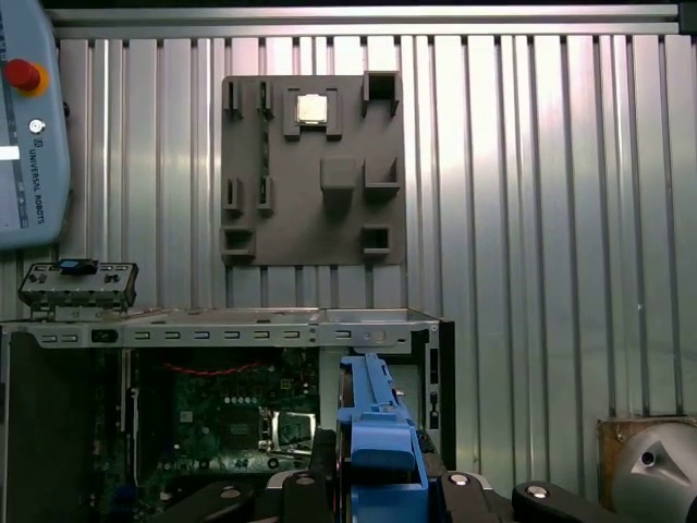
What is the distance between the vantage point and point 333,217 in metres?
0.486

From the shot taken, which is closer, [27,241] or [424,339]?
[424,339]

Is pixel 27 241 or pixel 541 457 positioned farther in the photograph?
pixel 541 457

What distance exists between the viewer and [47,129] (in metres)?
0.451

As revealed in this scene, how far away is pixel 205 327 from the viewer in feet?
1.037

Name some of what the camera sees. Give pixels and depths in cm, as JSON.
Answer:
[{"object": "chip", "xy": [314, 107], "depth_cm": 47.7}, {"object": "teach pendant", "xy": [27, 121], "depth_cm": 45.2}]

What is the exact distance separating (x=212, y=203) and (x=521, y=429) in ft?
1.434

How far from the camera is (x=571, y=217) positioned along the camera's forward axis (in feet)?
1.638

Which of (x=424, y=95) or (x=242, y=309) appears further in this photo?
(x=424, y=95)

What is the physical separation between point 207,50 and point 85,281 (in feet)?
1.002

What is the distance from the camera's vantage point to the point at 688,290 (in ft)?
1.634

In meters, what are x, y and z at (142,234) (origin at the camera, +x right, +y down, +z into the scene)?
(-0.235, -0.036, 0.487)

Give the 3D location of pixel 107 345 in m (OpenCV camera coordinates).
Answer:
(-0.178, 0.059, 0.315)

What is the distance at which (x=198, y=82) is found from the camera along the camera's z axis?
1.630 feet

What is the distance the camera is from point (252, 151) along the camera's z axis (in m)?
0.485

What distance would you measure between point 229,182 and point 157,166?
96 mm

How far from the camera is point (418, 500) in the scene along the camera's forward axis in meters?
0.111

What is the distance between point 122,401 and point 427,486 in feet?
1.450
